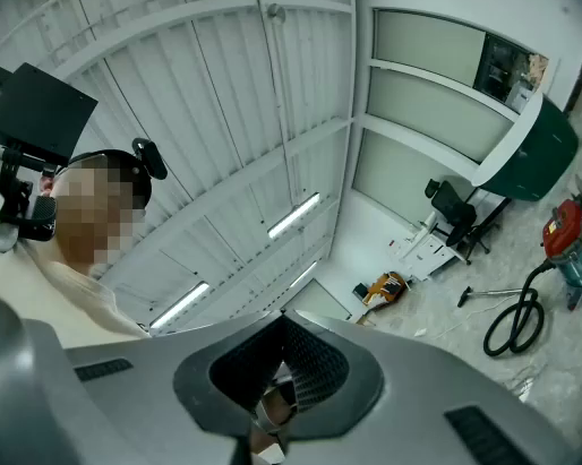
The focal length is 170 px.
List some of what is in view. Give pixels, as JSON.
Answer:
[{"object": "white ribbed ceiling", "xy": [214, 74]}]

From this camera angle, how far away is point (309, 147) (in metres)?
2.577

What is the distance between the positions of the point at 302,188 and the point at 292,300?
4726 millimetres

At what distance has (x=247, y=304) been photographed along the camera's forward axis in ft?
15.484

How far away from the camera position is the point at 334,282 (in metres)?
6.219

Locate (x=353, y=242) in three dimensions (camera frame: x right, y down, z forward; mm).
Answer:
(1902, 310, 5068)

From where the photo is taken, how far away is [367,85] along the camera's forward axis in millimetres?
2066

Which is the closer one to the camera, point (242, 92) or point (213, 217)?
point (242, 92)

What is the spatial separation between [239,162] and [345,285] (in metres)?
5.656

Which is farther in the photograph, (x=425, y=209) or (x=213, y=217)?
(x=425, y=209)

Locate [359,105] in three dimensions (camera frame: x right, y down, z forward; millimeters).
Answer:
(1146, -2070, 2353)

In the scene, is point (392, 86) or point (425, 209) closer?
point (392, 86)

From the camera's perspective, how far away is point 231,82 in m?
1.253

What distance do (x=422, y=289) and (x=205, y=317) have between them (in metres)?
4.778

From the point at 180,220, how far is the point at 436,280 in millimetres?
4101

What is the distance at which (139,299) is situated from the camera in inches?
76.18

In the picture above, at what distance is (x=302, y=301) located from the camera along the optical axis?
6339 mm

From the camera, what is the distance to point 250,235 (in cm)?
290.7
